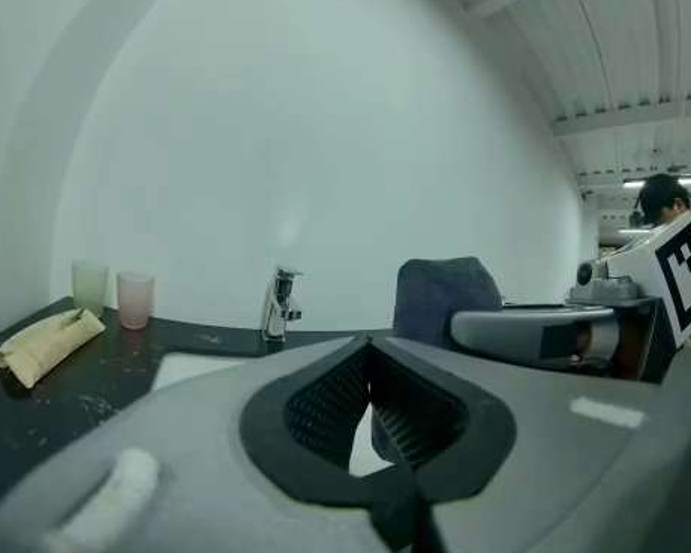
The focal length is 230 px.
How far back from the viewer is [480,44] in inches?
31.70

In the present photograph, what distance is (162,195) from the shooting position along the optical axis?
1.285 ft

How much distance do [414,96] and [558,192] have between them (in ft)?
7.034

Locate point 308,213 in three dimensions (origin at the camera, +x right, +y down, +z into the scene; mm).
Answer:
(-98, -159, 560)

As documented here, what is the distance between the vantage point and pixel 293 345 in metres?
0.521

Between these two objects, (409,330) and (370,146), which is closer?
(409,330)

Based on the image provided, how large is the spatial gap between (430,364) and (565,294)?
3.300 meters

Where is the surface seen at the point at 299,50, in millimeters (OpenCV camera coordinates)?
(-148, -622, 436)

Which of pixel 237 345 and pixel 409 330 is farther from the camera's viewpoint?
pixel 237 345

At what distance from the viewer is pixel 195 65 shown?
1.103 ft

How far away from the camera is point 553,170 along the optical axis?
5.006 feet

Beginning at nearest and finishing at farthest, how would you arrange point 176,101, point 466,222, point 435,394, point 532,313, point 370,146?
point 435,394 → point 532,313 → point 176,101 → point 370,146 → point 466,222

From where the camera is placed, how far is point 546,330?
0.327 ft

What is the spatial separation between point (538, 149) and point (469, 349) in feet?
7.214

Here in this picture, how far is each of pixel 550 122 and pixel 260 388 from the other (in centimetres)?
309.0

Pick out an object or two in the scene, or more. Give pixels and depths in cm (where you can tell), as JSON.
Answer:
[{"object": "cloth", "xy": [444, 291]}, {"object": "faucet", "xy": [281, 300], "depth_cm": 49.8}]

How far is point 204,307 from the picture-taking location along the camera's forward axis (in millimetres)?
479

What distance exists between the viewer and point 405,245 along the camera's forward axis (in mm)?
725
